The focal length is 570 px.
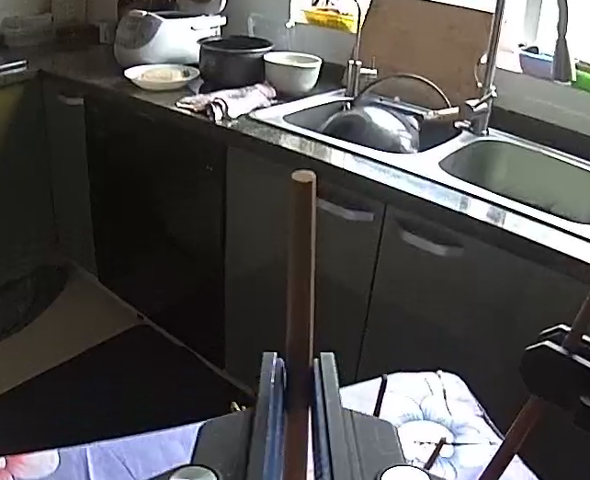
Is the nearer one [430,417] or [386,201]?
[430,417]

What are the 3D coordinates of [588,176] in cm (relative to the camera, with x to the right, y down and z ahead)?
(64.7, -13.9, 112.3)

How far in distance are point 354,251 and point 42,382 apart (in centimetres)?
105.4

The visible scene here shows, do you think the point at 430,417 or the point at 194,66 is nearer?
the point at 430,417

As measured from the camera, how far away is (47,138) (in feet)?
5.802

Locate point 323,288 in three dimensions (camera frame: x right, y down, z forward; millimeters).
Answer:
(60, 100, 1175)

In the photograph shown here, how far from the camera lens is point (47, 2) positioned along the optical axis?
210.5 centimetres

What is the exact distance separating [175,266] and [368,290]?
0.640m

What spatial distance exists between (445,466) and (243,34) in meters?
1.523

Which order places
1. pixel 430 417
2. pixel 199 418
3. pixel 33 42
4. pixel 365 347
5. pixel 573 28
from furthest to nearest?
pixel 33 42 → pixel 199 418 → pixel 573 28 → pixel 365 347 → pixel 430 417

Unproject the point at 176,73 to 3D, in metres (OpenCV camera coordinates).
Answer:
(-0.315, -0.444, 1.442)

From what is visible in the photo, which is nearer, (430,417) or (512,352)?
(430,417)

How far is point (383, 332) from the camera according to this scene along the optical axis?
110.4 centimetres

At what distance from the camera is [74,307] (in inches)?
73.47

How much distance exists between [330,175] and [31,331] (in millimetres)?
1240

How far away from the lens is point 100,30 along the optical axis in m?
2.011

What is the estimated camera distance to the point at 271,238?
48.38 inches

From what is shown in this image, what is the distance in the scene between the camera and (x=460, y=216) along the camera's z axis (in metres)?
0.901

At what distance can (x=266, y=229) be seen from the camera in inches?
48.45

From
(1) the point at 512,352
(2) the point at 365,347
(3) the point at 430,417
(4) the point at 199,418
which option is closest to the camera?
(3) the point at 430,417

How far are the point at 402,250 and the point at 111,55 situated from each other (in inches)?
50.93

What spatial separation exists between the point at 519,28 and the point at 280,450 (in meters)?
1.480

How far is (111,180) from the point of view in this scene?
5.230 feet
